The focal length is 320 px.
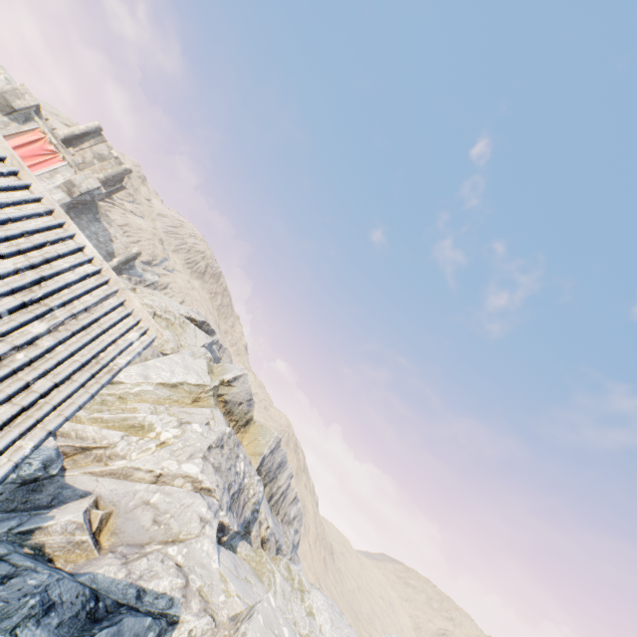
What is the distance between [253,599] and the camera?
12773mm

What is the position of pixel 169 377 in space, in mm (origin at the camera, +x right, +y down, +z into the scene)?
(-11293, 4494, 24172)

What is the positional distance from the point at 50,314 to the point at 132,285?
33.8 meters

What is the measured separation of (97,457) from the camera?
14125 millimetres

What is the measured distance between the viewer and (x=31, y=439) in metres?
3.31

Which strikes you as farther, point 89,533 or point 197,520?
point 197,520

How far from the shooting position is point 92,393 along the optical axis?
3.99 metres

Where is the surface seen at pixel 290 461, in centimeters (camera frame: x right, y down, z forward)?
(-642, 3232, 7206)

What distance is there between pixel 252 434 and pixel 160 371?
372 inches

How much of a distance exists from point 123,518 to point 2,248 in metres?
11.3

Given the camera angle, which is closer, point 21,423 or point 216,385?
point 21,423

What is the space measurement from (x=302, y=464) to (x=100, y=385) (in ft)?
272

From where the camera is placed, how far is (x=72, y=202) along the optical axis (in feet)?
98.4

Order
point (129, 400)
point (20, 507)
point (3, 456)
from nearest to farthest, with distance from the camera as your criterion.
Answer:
point (3, 456) → point (20, 507) → point (129, 400)

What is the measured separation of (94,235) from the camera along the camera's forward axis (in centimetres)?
3291

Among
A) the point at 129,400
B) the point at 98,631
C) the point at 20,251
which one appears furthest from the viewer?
the point at 129,400

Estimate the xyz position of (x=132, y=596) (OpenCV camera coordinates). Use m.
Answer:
(-4.95, 7.42, 8.49)

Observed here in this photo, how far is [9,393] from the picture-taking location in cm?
327

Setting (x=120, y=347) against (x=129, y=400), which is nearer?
(x=120, y=347)

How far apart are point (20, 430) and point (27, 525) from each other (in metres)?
9.71

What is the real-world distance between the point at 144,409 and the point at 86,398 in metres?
20.2

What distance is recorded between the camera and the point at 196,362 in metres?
26.7

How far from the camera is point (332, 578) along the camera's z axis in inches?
2339
